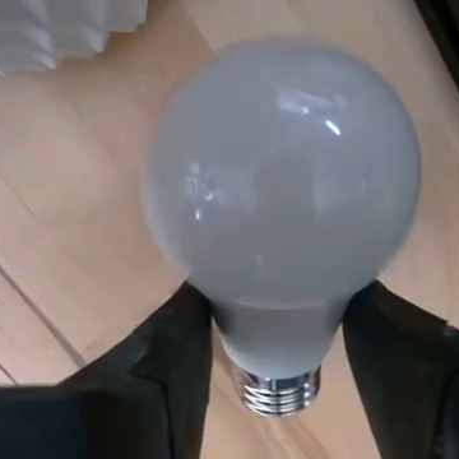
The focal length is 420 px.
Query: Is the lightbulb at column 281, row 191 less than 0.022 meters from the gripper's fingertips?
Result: Nope.
